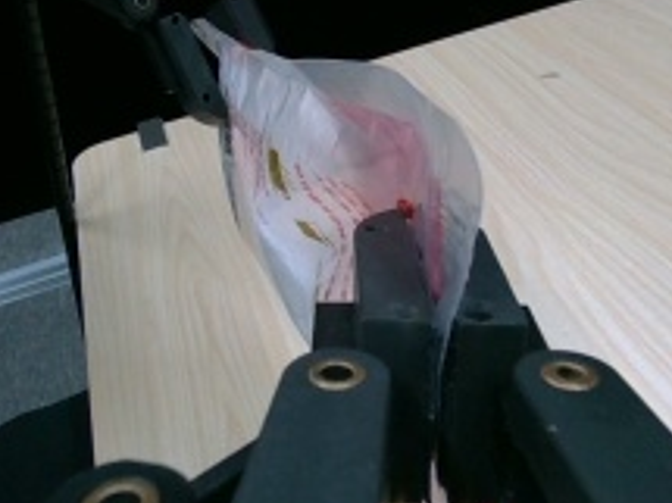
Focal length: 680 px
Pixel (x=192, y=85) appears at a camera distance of 228 mm.
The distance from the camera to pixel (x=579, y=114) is 483 mm.
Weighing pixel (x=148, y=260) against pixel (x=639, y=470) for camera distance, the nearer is pixel (x=639, y=470).
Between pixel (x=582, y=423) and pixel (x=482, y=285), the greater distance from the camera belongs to pixel (x=482, y=285).
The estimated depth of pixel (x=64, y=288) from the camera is 1344 mm.
